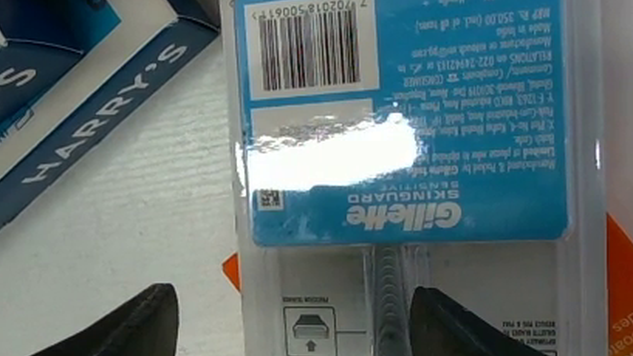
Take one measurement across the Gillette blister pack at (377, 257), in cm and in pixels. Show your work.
Real size ≈ 10.1 cm
Opposite edges: (240, 267), (604, 241)
Apparent size = √((604 − 240)² + (267 − 241)²) = 365 px
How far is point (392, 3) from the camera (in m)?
0.15
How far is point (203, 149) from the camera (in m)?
0.21
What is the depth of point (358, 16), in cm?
15.2
